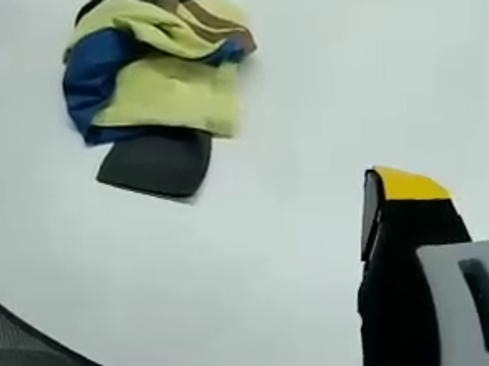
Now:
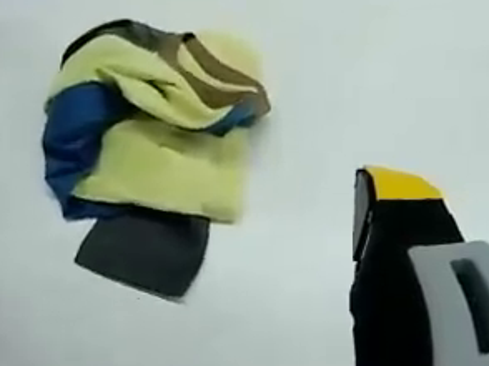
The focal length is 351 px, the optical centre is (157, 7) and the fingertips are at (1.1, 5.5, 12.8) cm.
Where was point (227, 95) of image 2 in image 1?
[220, 34]
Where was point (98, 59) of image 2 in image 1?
[112, 12]
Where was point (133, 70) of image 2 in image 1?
[144, 16]
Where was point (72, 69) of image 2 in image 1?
[88, 22]
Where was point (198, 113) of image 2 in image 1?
[198, 45]
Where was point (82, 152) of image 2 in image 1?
[101, 87]
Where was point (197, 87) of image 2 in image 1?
[195, 30]
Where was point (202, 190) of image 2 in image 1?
[204, 108]
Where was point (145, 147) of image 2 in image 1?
[155, 79]
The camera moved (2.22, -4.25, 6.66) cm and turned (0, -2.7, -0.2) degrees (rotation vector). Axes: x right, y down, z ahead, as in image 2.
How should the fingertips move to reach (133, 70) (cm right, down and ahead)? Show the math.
In image 1: (144, 16)
Lens distortion: small
Without the rotation = (144, 16) rotated by (0, 2.7, 0.2) degrees = (161, 16)
Parallax in y = 16 - 70 = -54 px
Pixels from centre = 16 - 7 = 9 px
Depth = (focal length * move down - pixels from centre * move ahead) / parallax = (351 * (-4.25) - 9 * 6.66) / (-54) = (-1491.75 - 59.94) / (-54) = -1551.69 / (-54) = 28.7 cm
Right of the camera = (x - centre x) * depth / focal length = (133 - 157) * 28.7 / 351 = -2.0 cm
Down from the camera = (y - centre y) * depth / focal length = (70 - 7) * 28.7 / 351 = 5.2 cm
From the fingertips = (right, down, depth) - fingertips = (-2.0, 5.2, 28.7) - (1.1, 5.5, 12.8) = (-3.1, -0.3, 15.9) cm
Between the fingers? no
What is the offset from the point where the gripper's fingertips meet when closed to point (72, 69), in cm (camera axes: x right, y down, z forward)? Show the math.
In image 1: (88, 22)
Lens distortion: small
Without the rotation = (88, 22) rotated by (0, 2.7, 0.2) degrees = (105, 22)
Parallax in y = 22 - 69 = -47 px
Pixels from centre = 22 - 7 = 15 px
Depth = (focal length * move down - pixels from centre * move ahead) / parallax = (351 * (-4.25) - 15 * 6.66) / (-47) = (-1491.75 - 99.9) / (-47) = -1591.65 / (-47) = 33.9 cm
Right of the camera ≈ -8.5 cm
Down from the camera ≈ 6.1 cm
From the fingertips = (right, down, depth) - fingertips = (-8.5, 6.1, 33.9) - (1.1, 5.5, 12.8) = (-9.6, 0.6, 21.1) cm
Between the fingers? no
